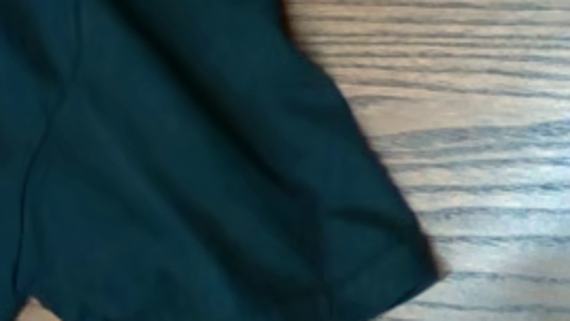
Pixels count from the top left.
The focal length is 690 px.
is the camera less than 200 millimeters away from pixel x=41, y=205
No.
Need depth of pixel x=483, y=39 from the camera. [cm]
21.2 centimeters.
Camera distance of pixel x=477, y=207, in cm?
21.0 centimeters.
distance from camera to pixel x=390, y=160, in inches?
8.9 inches.
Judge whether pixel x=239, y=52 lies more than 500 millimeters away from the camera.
No.
